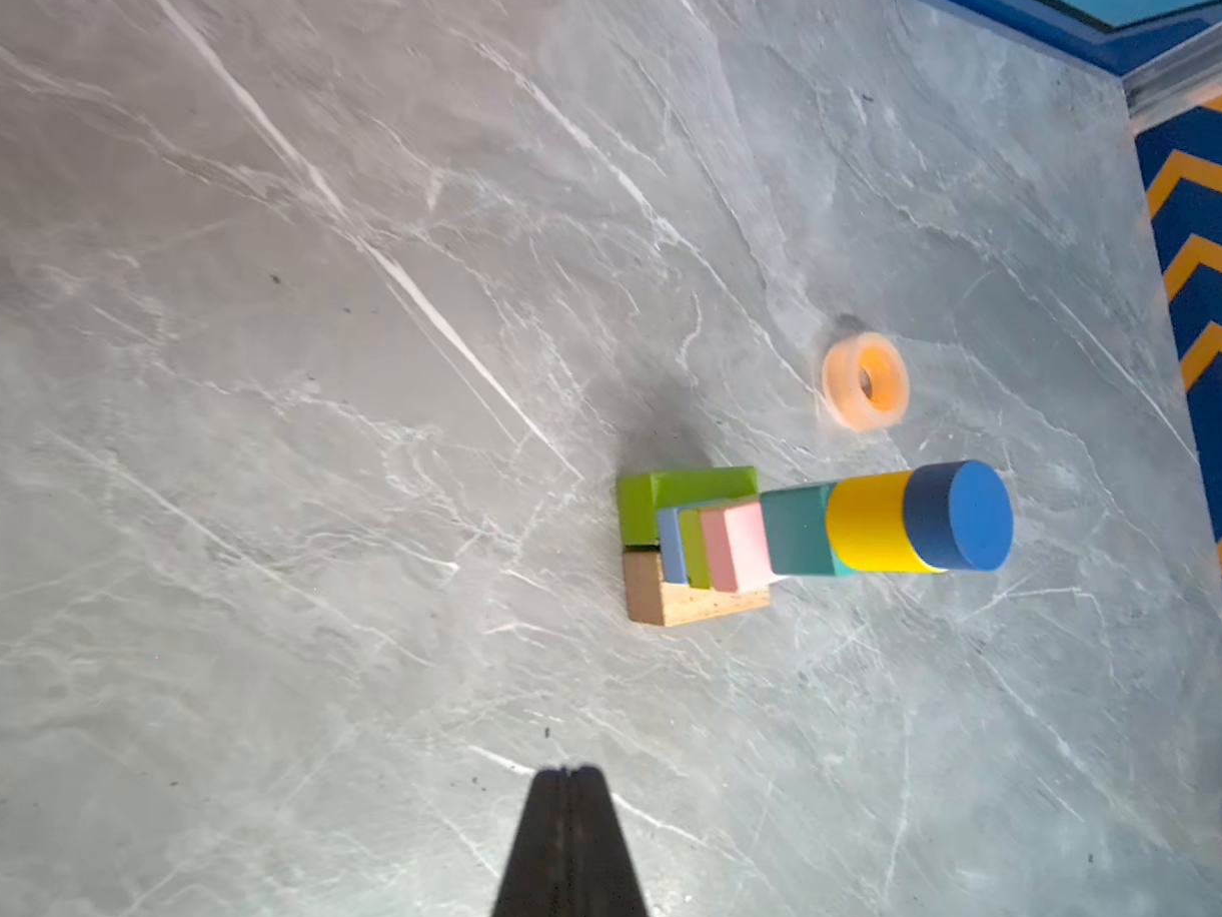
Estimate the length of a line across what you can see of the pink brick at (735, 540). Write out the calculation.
Real size ≈ 3.0 cm
Edges: (727, 505), (747, 589)
Apparent size = √((747 - 727)² + (589 - 505)²) = 86 px
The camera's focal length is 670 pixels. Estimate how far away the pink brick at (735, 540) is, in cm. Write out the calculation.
Depth = focal length × real size / apparent size = 670 × 3.0 / 86 = 23.4 cm
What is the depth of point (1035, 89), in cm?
55.8
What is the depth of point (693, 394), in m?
0.347
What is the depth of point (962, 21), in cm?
52.2
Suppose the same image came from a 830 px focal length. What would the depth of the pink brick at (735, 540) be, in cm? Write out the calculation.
Depth = focal length × real size / apparent size = 830 × 3.0 / 86 = 29.0 cm
